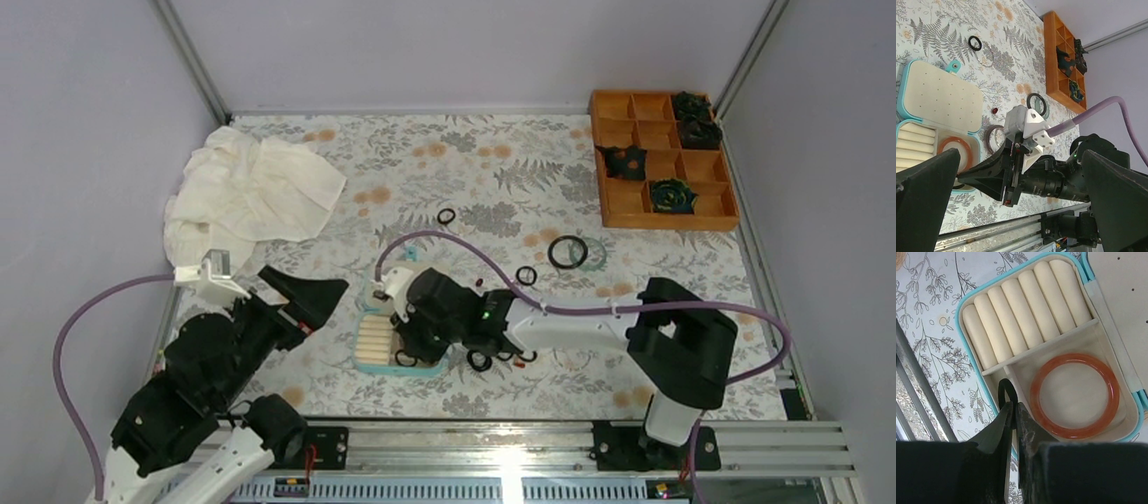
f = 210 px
Q: lateral offset of the cream rolls located at x=1019, y=309 from the end effector's fingertips. [centimeters]
Answer: It comes to 0.3 cm to the right.
Question for the scene: gripper goes 9.1 cm ahead in its facing direction — is the cream rolls located at x=1019, y=309 still beyond it?
Answer: No.
